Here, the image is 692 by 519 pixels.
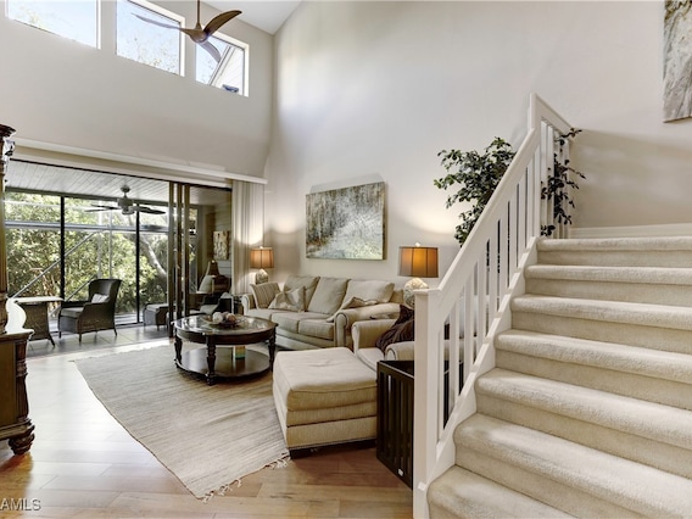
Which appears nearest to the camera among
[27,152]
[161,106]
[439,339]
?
[439,339]

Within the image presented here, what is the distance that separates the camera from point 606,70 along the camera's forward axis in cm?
317

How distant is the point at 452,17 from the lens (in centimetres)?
425

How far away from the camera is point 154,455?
2.41m

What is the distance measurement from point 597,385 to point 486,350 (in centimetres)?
53

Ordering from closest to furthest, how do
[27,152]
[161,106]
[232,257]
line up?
[27,152] < [161,106] < [232,257]

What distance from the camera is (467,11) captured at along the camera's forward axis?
4113 mm

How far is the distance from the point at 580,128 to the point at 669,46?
0.75m

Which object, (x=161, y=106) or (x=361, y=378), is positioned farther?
(x=161, y=106)

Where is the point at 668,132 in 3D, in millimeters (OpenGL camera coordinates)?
(2436, 963, -2894)

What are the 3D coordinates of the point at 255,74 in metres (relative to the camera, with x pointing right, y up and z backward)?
(-1.55, 3.16, -6.55)

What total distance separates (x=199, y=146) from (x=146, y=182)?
103 cm

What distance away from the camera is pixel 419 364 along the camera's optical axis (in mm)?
1796

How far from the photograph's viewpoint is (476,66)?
404 centimetres

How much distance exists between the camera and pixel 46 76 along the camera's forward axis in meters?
4.45

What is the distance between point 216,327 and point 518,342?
116 inches

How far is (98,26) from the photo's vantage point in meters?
4.86

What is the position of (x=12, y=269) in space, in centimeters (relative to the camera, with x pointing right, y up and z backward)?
(-536, -17, -616)

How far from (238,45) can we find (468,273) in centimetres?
624

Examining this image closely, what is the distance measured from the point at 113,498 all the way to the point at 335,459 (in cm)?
121

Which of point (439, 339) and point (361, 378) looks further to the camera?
point (361, 378)

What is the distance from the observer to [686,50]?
2787 millimetres

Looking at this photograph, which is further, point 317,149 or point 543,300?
point 317,149
